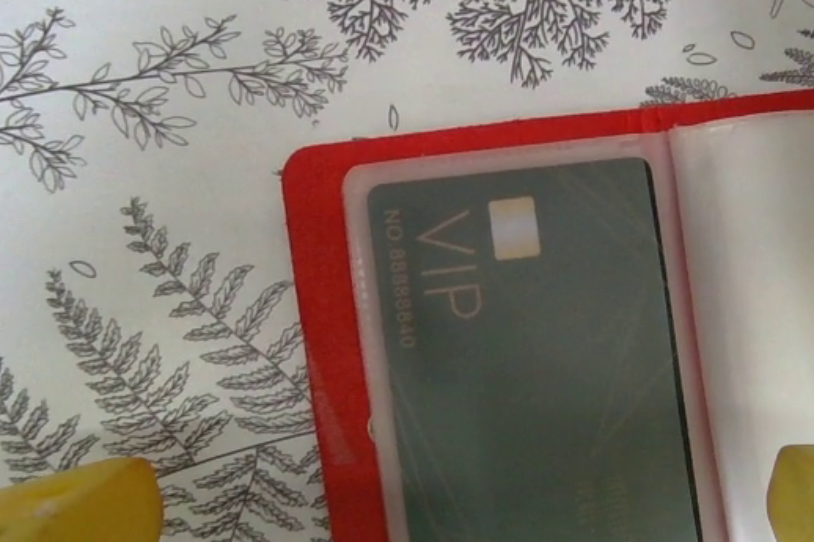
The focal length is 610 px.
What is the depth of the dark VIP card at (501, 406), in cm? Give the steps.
Physical size ~ 5.3 cm
Edges: (394, 420), (680, 384)
Size in pixels = sqrt((680 - 394)**2 + (420 - 384)**2) = 288 px
Distance = focal length * physical size / size in pixels = 610 * 5.3 / 288 = 11.2 cm
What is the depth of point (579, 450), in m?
0.11
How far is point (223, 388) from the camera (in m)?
0.12
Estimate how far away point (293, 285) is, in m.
0.12
